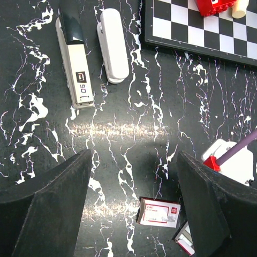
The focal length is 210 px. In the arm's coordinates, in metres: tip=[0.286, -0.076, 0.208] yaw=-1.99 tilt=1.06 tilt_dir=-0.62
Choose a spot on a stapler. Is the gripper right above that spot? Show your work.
Stapler: at (76, 64)
Spot straight below the gripper: (92, 158)
Offset right in the image: about -0.035 m
Offset up in the image: about 0.130 m
Image right, in the arm's axes = (cos(yaw), sin(yaw)) = (cos(-1.99), sin(-1.99)) = (-0.407, -0.913)
Image up, in the arm's axes = (-sin(yaw), cos(yaw)) = (0.913, -0.407)
Move = offset right * image right + offset up * image up = -0.035 * (-0.407, -0.913) + 0.130 * (0.913, -0.407) = (0.133, -0.021) m
Goal = tip + move = (0.286, -0.076) + (0.133, -0.021) = (0.419, -0.097) m
Length of the move = sqrt(0.133^2 + (-0.021)^2) = 0.135 m
Lined up (within 0.02 m)? 0.135 >= 0.02, so no
